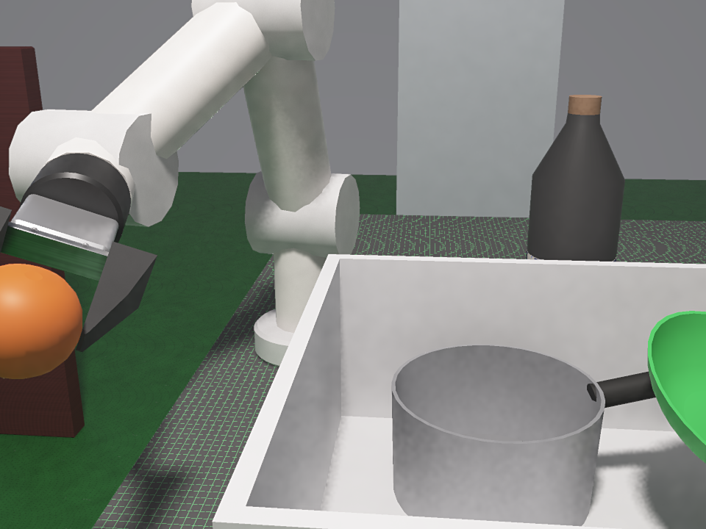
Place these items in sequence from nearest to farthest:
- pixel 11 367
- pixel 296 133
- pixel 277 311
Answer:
pixel 11 367
pixel 296 133
pixel 277 311

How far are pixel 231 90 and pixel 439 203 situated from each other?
1.994m

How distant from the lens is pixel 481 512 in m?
0.550

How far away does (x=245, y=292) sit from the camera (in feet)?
9.621

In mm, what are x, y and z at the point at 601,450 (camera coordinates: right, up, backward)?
(230, -172, -689)

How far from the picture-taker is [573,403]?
64.6 centimetres

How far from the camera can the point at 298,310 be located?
0.859 meters

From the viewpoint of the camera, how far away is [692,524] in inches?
23.16

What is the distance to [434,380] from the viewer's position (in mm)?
682

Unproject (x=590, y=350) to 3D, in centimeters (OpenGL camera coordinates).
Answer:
(22.4, -8.1, -70.3)

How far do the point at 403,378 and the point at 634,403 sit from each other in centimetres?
24.0

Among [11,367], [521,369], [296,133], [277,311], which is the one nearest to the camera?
[11,367]

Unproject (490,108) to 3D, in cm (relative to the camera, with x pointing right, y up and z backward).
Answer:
(46.2, 52.7, -251.1)

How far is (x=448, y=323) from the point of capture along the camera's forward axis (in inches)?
27.91

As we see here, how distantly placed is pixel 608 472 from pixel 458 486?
7.21 inches

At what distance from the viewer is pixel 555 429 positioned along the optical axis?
2.202 ft

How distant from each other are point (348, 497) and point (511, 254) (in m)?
0.733

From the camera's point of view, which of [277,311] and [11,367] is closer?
[11,367]

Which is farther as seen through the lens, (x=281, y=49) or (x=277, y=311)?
(x=277, y=311)

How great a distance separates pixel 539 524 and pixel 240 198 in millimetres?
4238

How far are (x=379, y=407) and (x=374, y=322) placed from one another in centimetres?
9.2

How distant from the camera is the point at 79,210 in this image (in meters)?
0.544
